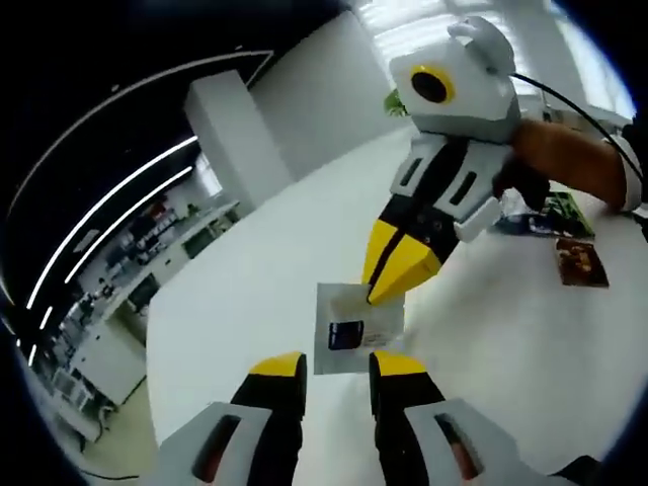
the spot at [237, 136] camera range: 2.13 m
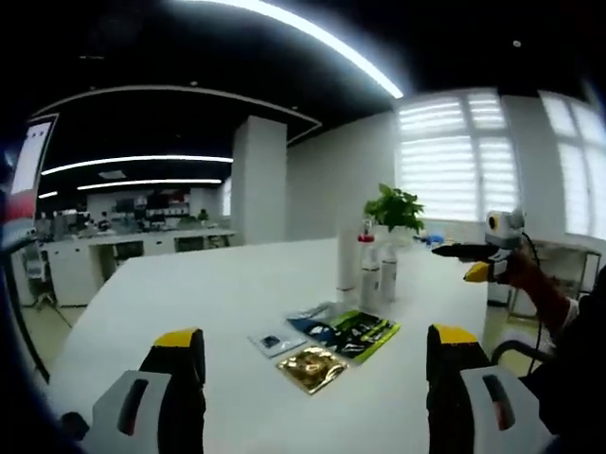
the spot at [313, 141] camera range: 3.50 m
